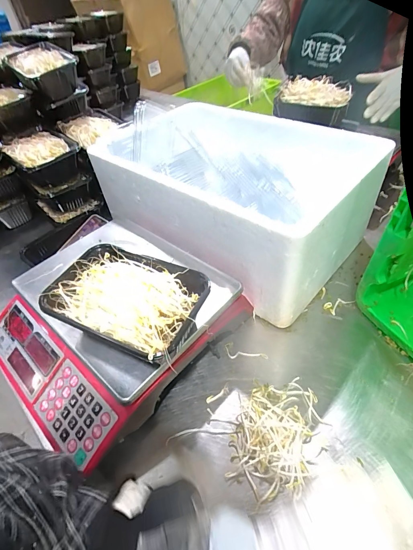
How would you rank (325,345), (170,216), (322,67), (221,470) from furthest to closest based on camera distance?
1. (322,67)
2. (170,216)
3. (325,345)
4. (221,470)

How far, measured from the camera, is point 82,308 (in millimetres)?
357

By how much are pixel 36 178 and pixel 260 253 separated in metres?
0.581

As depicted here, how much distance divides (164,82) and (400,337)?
262.6 cm

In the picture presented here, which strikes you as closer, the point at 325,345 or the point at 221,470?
the point at 221,470

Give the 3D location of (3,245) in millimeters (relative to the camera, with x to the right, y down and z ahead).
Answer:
(-511, -75, 765)

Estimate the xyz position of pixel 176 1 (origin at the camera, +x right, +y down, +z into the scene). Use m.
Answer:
(-0.205, -1.852, 2.059)

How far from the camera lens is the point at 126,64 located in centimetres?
138.4

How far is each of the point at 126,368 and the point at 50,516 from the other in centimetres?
15.2

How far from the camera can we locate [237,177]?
0.581m

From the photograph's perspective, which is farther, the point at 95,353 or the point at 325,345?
the point at 325,345

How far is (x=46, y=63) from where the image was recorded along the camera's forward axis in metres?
0.706

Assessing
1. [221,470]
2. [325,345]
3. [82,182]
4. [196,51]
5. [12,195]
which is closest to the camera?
[221,470]

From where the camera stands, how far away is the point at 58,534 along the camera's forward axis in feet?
0.767

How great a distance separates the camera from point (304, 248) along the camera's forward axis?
378 mm

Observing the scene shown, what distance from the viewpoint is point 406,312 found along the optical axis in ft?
1.581

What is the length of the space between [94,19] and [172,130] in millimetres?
937

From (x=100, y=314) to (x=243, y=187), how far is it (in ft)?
1.204

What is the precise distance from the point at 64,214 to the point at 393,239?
65.3cm

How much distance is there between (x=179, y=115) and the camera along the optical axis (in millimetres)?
691

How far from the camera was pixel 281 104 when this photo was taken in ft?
2.533

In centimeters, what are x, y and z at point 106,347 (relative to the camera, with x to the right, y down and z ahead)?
(-12.5, 9.1, 38.2)
